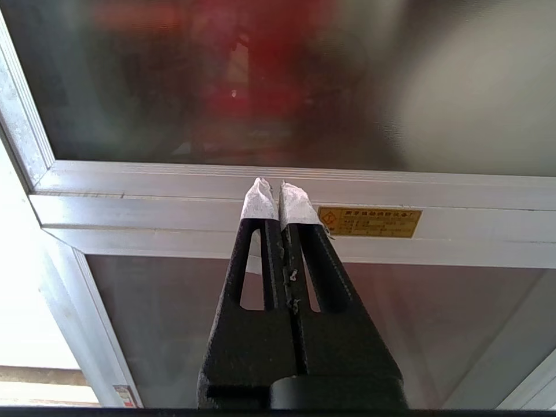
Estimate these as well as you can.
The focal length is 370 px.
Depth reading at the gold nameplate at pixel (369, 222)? 13.6in
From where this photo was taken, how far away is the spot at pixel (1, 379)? 35.1in
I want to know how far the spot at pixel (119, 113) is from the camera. 11.6in
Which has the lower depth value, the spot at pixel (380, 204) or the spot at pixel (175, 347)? The spot at pixel (380, 204)
